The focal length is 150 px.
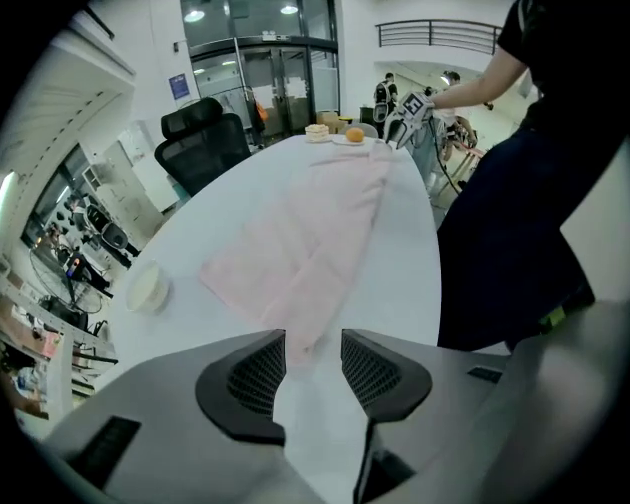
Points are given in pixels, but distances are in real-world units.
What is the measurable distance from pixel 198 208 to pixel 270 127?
390.4cm

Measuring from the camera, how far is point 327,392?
12.1cm

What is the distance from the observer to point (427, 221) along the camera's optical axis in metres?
0.263

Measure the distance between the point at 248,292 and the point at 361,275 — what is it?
0.161m

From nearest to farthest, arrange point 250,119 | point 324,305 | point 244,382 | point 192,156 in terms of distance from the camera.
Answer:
point 244,382, point 324,305, point 192,156, point 250,119

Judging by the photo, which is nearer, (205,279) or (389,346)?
(389,346)

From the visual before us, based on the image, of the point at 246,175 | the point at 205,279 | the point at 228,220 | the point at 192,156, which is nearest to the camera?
the point at 205,279

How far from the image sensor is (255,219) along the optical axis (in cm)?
29.7

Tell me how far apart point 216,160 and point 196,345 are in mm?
949

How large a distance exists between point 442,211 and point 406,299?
1.940 metres

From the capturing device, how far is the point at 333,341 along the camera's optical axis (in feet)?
0.504

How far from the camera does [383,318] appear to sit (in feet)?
0.542

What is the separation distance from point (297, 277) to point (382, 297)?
0.117 m

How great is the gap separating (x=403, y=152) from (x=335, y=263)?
640 mm

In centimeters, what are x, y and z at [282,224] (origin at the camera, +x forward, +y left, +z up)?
(27.8, 6.1, 5.2)

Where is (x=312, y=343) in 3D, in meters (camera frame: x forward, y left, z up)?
(0.152, 0.003, -0.102)

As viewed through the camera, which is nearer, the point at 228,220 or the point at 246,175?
the point at 228,220

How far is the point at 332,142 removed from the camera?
617 millimetres

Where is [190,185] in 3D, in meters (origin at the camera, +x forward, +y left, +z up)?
(0.648, 0.680, 0.369)

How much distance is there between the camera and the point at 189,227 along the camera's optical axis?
314 mm

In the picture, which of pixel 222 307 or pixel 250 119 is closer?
pixel 222 307

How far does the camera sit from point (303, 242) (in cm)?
24.5

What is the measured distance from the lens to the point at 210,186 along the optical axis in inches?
17.72
